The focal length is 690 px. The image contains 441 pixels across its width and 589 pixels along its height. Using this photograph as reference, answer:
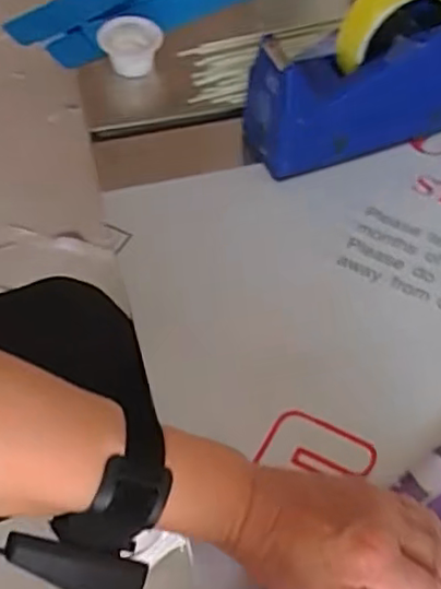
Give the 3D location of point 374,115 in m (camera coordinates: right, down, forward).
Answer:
(0.120, -0.138, 0.549)

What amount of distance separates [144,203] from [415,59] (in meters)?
0.23

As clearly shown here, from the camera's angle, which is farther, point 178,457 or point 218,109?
point 218,109

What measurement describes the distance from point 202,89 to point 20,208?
1.878 feet

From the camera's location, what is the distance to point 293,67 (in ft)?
1.69

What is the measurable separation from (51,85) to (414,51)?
37.06 inches

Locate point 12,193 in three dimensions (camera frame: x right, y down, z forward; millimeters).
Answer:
(-326, -155, 1118)

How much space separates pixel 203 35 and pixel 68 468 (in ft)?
1.62

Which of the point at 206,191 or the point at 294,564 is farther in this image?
the point at 206,191

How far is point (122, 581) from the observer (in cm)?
34.0

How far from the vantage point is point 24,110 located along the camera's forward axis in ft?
4.42

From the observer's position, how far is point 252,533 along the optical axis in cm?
34.7

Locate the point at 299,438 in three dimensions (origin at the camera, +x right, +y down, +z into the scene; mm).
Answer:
(52, 94, 444)

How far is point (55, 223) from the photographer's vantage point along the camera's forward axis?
111.4cm

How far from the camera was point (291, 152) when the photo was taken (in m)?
0.55

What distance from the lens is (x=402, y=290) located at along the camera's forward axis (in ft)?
1.69

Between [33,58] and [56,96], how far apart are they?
0.07 metres

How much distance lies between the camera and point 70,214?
3.612 feet

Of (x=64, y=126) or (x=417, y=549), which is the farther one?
(x=64, y=126)

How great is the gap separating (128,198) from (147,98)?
121 mm

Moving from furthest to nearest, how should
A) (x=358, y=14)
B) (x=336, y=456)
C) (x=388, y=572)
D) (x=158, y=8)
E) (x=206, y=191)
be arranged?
(x=158, y=8)
(x=206, y=191)
(x=358, y=14)
(x=336, y=456)
(x=388, y=572)

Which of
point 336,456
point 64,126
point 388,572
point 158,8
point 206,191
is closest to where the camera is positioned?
point 388,572

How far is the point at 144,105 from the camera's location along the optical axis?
63.6cm
